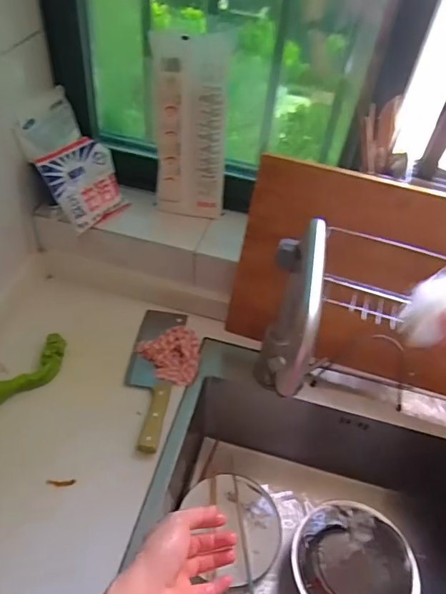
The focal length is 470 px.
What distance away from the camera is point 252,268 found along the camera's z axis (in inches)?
28.78

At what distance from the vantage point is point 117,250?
826mm

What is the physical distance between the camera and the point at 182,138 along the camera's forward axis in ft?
2.491

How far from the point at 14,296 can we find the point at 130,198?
29.5 cm

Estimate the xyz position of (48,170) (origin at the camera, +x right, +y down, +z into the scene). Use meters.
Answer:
(-0.280, -0.204, 0.753)

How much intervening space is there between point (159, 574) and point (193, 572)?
0.104 metres

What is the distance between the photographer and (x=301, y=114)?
0.882 m

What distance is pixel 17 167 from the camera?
761 mm

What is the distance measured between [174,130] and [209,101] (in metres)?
0.082

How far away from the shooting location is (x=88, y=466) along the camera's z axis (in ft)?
2.519

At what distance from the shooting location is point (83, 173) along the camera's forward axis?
0.790m

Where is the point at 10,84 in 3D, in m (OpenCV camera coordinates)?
(-0.312, -0.312, 0.687)

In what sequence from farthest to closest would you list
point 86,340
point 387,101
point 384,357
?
point 86,340
point 384,357
point 387,101

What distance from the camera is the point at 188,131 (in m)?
0.753

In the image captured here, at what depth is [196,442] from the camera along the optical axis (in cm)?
87.8

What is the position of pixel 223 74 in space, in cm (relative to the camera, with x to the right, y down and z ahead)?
(0.1, -33.7, 70.9)

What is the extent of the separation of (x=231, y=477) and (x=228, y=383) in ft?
0.649

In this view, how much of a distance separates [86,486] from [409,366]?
54.7cm

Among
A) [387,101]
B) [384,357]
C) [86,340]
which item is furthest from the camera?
[86,340]

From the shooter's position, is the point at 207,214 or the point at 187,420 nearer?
the point at 187,420

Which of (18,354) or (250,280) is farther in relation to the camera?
(18,354)

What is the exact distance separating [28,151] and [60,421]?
1.454ft

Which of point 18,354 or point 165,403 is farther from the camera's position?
point 18,354
